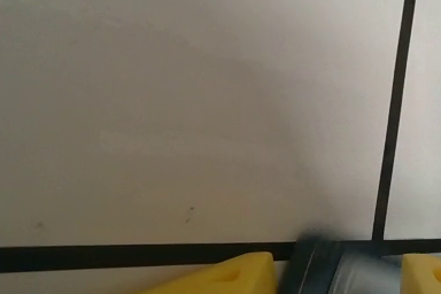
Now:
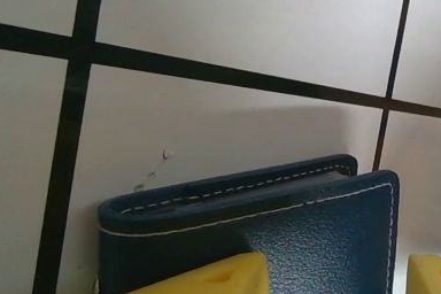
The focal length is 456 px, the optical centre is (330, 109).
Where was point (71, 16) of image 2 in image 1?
[373, 224]
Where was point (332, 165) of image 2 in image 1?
out of view
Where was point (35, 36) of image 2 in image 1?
[355, 243]
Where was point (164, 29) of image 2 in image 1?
[423, 219]
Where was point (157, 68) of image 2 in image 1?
[418, 248]
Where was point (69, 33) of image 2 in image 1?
[372, 236]
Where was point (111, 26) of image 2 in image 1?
[394, 225]
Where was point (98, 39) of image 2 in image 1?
[386, 236]
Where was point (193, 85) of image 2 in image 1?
[439, 256]
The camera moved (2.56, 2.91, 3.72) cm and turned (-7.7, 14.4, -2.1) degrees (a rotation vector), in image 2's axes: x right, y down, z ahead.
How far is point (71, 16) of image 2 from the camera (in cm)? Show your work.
In image 1: (373, 224)
Lens distortion: small
Without the rotation = (373, 224) rotated by (7.7, -14.4, 2.1) degrees = (255, 160)
Shift in x = 255 - 71 = 184 px
Pixels from centre = 255 - 330 = -75 px
Depth = (focal length * move right - pixels from centre * move ahead) / shift = (456 * 2.56 - (-75) * 3.72) / 184 = (1167.36 - (-279)) / 184 = 1446.36 / 184 = 7.9 cm
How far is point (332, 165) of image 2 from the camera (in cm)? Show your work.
In image 1: out of view, so can't triangulate
Depth by eye: about 13.4 cm
